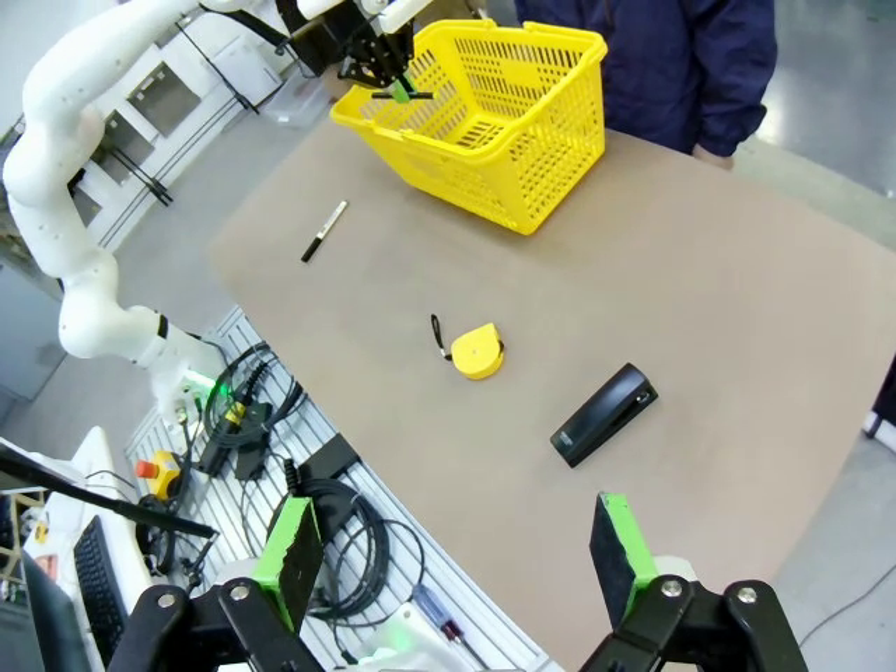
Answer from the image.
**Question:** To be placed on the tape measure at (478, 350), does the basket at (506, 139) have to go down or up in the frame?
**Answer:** Down

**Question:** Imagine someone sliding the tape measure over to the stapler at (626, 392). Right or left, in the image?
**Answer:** Right

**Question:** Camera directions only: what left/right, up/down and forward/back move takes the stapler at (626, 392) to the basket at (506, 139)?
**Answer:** 111 mm to the left; 262 mm up; 34 mm forward

